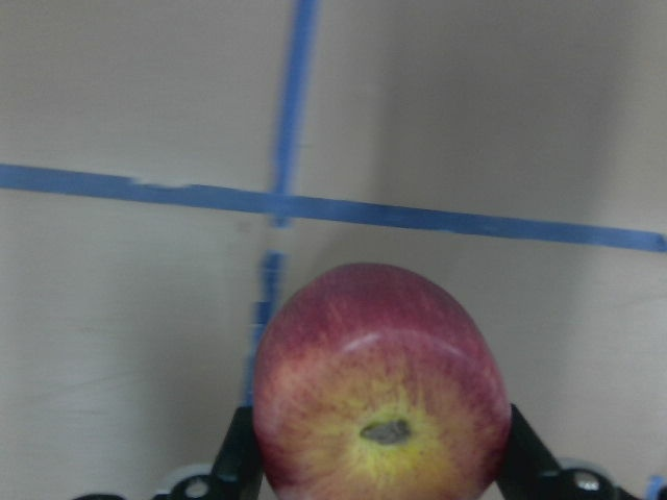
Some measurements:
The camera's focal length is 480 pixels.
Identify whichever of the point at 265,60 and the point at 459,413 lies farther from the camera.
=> That would be the point at 265,60.
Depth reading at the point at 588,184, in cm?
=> Roughly 24.1 centimetres.
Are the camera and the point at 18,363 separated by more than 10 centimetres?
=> Yes.
